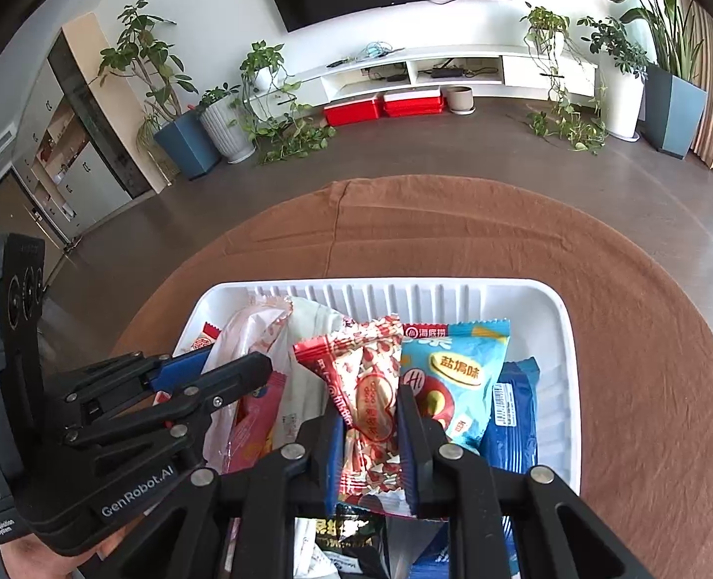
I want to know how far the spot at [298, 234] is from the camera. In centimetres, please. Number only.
29.6
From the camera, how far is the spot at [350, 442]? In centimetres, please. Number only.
9.5
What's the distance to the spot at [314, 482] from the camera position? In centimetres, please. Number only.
6.5
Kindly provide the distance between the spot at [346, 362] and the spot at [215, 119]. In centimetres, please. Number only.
216.8
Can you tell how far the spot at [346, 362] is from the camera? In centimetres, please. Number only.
10.2
